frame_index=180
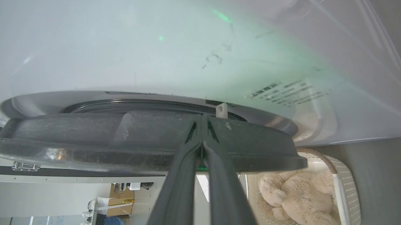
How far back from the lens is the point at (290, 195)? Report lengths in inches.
17.0 inches
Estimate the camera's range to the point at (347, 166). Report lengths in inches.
16.4 inches
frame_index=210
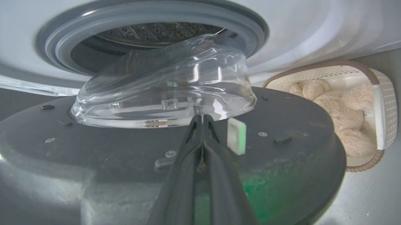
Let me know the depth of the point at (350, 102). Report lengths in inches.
14.3 inches
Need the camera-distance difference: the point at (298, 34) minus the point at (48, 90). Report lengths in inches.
-4.2 inches
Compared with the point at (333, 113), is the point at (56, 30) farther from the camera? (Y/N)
N
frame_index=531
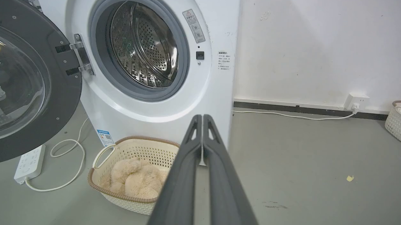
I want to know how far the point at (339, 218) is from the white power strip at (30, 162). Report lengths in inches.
51.3 inches
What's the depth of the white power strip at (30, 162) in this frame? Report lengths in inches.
27.9 inches
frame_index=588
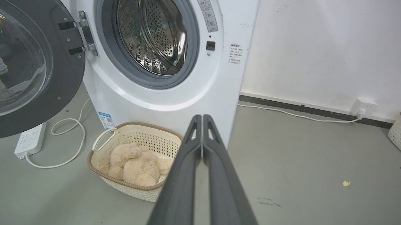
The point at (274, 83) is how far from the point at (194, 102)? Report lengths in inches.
25.4 inches
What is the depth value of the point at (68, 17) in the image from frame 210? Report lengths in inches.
4.4 inches
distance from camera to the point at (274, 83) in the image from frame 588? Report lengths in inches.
36.8 inches
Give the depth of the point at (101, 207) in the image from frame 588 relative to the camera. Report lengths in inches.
20.6 inches
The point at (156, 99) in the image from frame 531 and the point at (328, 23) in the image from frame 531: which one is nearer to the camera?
the point at (156, 99) in the image from frame 531
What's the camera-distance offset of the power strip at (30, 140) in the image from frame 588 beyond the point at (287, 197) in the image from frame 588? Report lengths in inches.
4.8 inches
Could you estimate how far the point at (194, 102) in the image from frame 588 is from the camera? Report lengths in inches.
19.9 inches
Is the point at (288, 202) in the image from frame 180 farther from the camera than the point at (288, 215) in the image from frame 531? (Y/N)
N
